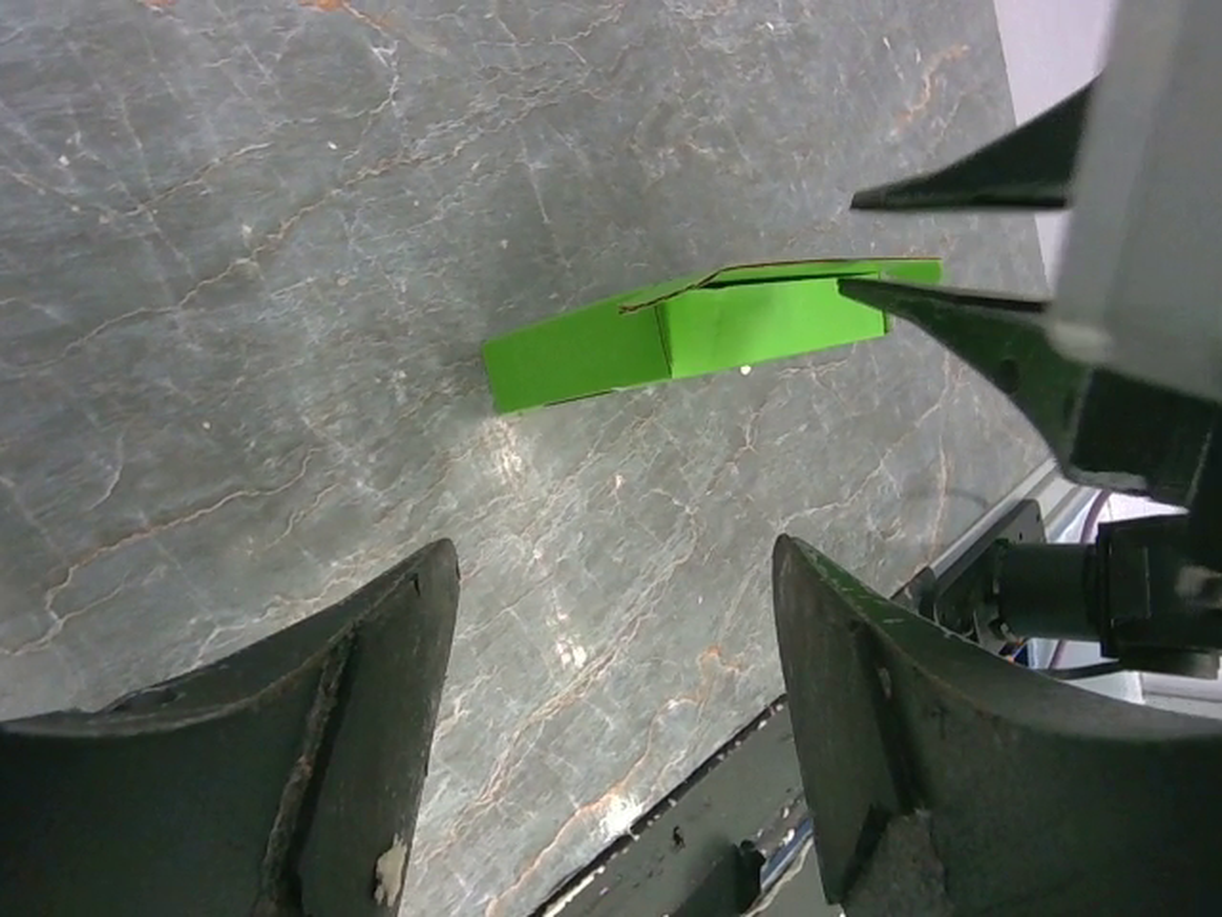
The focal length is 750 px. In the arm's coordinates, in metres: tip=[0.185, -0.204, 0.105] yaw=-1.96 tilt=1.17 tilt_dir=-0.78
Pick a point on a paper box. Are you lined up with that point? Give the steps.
Paper box: at (753, 314)
Going straight down, the gripper lands at: (390, 564)
Gap right in the image: about 0.068 m
Gap up in the image: about 0.071 m
Image right, in the arm's axes = (cos(yaw), sin(yaw)) = (cos(-1.96), sin(-1.96)) = (-0.379, -0.925)
Image up, in the arm's axes = (-sin(yaw), cos(yaw)) = (0.925, -0.379)
Move = gap right * image right + gap up * image up = 0.068 * (-0.379, -0.925) + 0.071 * (0.925, -0.379) = (0.040, -0.090) m
Goal = tip + move = (0.185, -0.204) + (0.040, -0.090) = (0.225, -0.294) m
Distance to move = sqrt(0.040^2 + (-0.090)^2) = 0.098 m
Lined up (within 0.02 m)? 0.098 >= 0.02, so no
